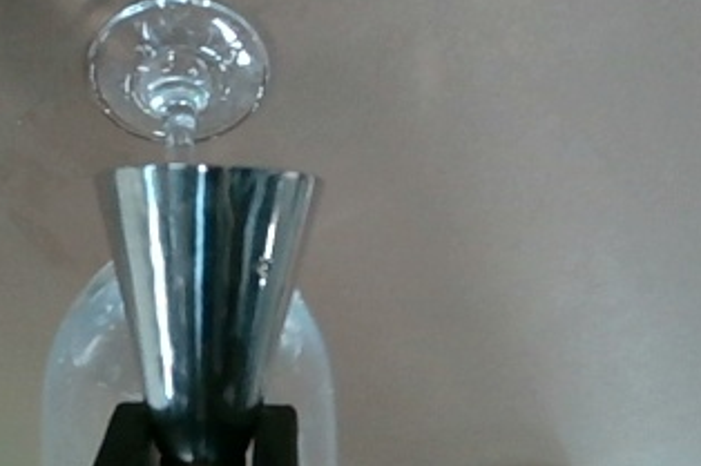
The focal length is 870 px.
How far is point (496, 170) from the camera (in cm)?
38.4
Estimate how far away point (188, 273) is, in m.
0.149
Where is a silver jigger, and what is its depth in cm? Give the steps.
Pixel: (208, 237)
Edges: (188, 460), (208, 167)
Size in pixels = sqrt((208 - 188)^2 + (460 - 167)^2) = 294 px
Actual size ≈ 5.0 cm
Depth = focal length * actual size / size in pixels = 870 * 5.0 / 294 = 14.8 cm
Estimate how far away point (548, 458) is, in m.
0.579
